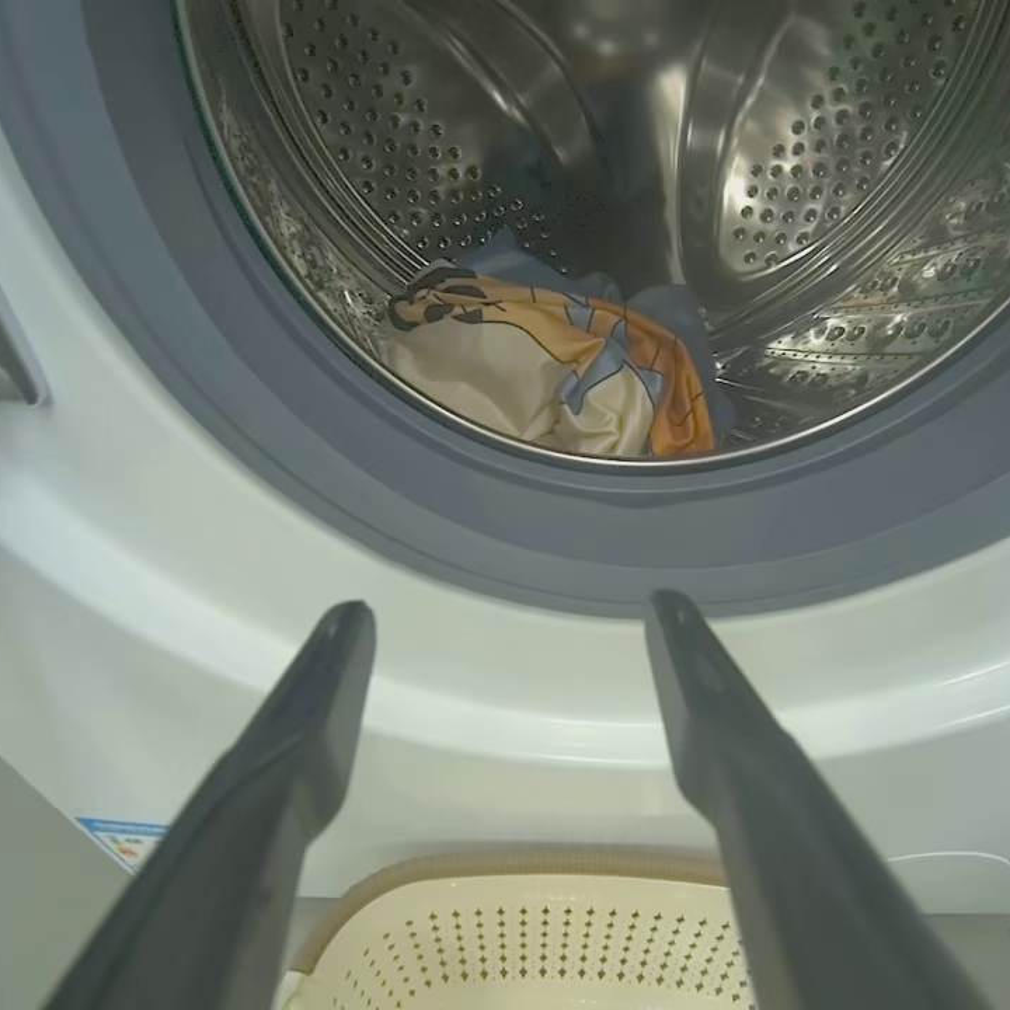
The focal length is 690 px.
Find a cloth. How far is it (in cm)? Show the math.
Position in the image: (550, 362)
Edge pixels: (397, 332), (708, 402)
Apparent size = sqrt((708 - 397)^2 + (402 - 332)^2) = 319 px
Actual size ≈ 18.5 cm
Depth = focal length * actual size / apparent size = 690 * 18.5 / 319 = 40.0 cm
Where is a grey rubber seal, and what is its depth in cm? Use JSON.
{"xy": [157, 240], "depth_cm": 16.6}
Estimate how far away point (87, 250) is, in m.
0.17
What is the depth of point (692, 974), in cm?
38.8
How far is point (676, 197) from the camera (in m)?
0.49
